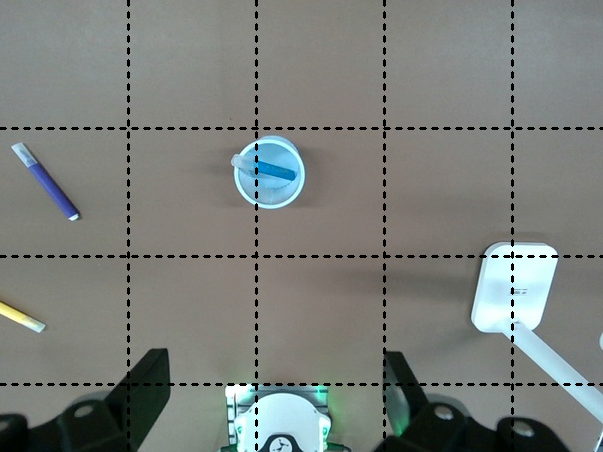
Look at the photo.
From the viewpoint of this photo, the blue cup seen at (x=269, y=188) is 21.7 in away.
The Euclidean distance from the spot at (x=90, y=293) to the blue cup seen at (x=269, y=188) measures 14.5 in.
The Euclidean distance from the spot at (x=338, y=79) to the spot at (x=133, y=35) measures 11.4 in.
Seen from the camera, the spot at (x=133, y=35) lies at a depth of 19.6 in.
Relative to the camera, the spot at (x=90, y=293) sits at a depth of 24.7 in.
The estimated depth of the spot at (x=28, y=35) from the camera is 19.5 in.
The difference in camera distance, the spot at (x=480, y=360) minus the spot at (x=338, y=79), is 6.5 in.
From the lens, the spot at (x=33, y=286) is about 24.4 in away.
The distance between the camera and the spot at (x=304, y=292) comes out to 24.9 in.
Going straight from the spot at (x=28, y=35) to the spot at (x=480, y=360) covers 35.3 in.
